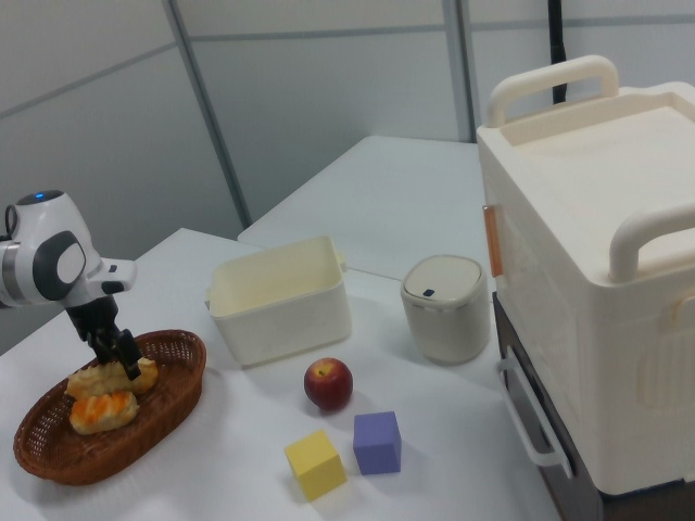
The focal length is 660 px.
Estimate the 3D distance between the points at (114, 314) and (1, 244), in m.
0.223
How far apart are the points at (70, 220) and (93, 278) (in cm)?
10.0
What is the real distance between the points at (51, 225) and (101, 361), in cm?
32.9
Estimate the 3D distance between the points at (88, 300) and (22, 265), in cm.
15.4
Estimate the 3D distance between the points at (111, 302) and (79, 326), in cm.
6.2
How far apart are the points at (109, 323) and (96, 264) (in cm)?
10.6
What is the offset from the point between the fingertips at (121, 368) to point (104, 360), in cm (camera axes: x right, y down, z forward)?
-3.7, -1.0, 2.2
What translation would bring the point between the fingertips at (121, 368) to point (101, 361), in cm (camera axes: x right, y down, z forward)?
-4.1, -0.9, 1.7
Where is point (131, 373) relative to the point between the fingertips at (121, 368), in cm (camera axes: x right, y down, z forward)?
3.4, 0.2, -4.4
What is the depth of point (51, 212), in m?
0.968
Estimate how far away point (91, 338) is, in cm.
112.9
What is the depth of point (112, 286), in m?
1.050
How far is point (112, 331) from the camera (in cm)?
110.0
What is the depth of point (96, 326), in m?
1.080
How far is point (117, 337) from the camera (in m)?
1.078
